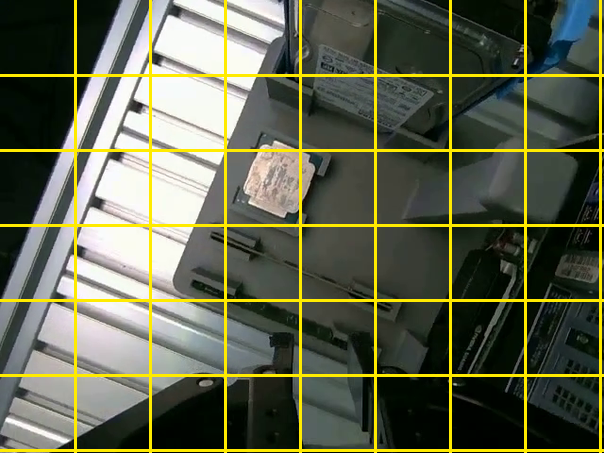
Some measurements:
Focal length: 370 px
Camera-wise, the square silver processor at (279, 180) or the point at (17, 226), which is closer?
square silver processor at (279, 180)

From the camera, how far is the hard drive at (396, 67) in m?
0.175

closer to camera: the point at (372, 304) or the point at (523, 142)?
point at (523, 142)

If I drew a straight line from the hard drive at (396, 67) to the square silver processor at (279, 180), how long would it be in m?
0.117

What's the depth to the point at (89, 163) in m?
0.284

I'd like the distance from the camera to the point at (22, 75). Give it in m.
1.094

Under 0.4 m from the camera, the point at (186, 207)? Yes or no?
Yes

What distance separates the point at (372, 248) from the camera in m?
0.280

